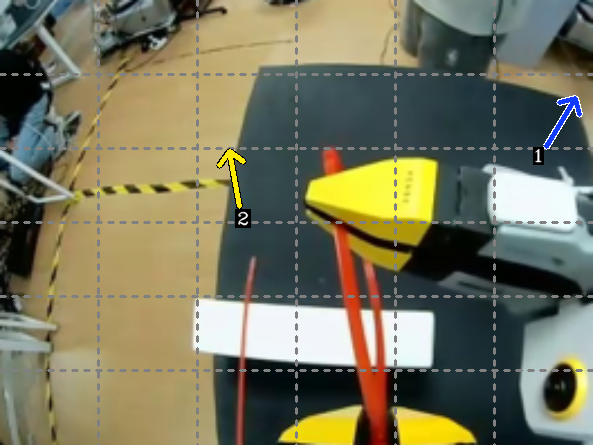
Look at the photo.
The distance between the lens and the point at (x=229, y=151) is 1.51 meters.
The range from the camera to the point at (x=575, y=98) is 1.35 meters.
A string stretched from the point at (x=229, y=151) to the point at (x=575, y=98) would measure 1.96 meters.
